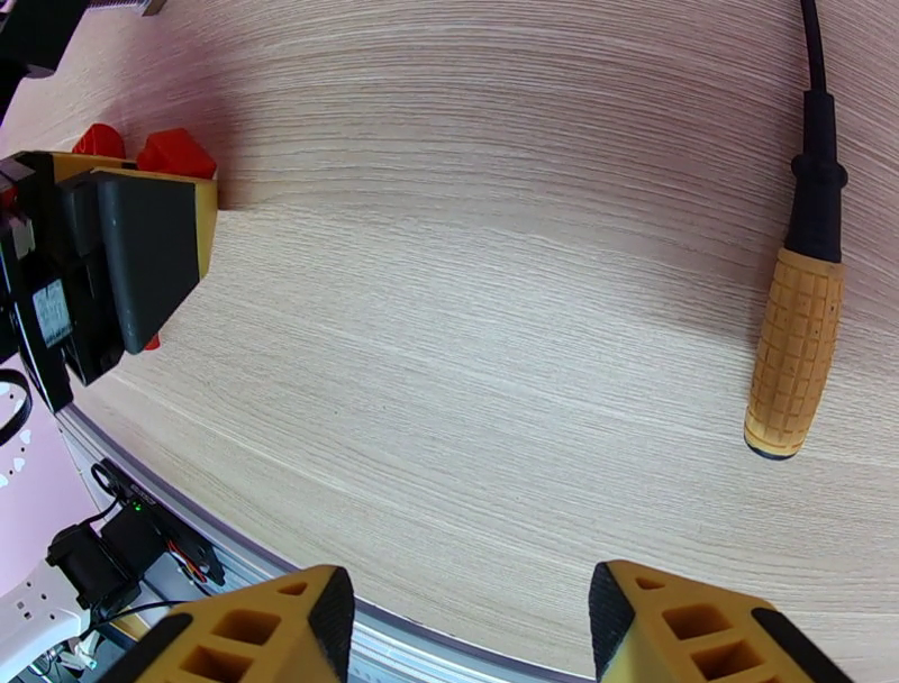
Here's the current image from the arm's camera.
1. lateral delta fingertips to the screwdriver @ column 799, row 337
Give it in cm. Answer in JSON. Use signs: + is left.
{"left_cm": -7.5}
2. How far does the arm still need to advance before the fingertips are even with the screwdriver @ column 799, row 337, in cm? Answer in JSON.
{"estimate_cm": 2.3}
